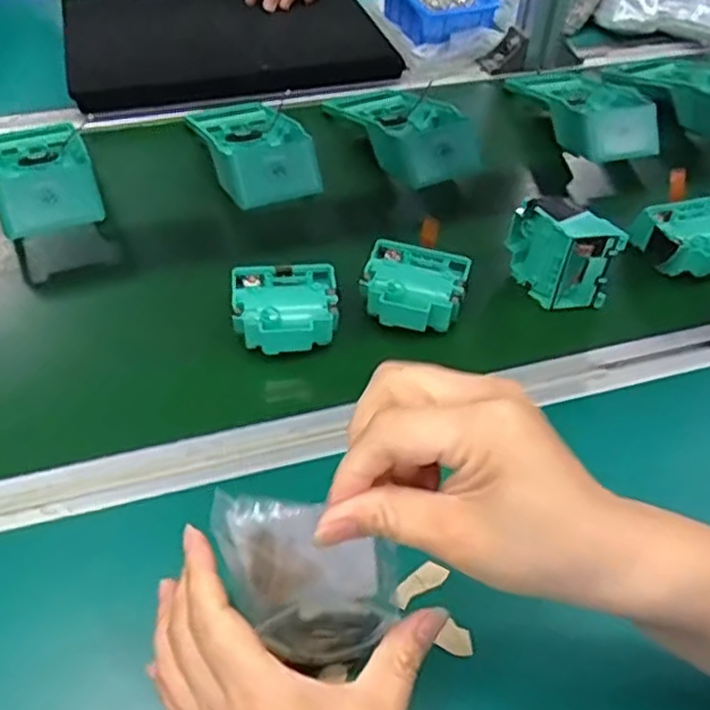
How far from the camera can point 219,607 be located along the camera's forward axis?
313 mm

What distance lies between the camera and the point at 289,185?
0.616 m

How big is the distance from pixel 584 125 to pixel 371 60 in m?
0.259

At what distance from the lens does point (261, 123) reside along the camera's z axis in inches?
27.34

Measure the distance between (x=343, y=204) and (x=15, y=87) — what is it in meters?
0.443

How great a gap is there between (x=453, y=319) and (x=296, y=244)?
6.61 inches

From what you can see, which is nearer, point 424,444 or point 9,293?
point 424,444

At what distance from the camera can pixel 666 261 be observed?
59.4 centimetres

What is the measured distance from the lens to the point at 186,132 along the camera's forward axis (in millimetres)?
713

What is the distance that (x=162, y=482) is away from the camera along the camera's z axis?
0.446 metres

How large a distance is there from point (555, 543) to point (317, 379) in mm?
319

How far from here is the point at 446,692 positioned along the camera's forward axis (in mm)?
382

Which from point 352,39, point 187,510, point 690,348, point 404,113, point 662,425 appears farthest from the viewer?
point 352,39

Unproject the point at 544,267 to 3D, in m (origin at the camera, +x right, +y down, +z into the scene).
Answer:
(0.144, -0.067, 0.558)

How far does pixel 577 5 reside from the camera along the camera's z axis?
2.801 feet

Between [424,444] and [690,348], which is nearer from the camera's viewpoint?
[424,444]

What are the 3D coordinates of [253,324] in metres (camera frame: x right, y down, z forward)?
(-0.069, -0.020, 0.500)

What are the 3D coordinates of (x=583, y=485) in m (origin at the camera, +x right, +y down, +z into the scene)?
(0.087, 0.050, 0.279)

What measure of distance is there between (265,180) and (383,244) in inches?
4.97

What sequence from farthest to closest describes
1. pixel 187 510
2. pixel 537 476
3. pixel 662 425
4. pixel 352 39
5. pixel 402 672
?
pixel 352 39 > pixel 662 425 > pixel 187 510 > pixel 402 672 > pixel 537 476

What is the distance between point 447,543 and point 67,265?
0.435 metres

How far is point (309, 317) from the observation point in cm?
50.5

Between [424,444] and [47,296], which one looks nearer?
[424,444]
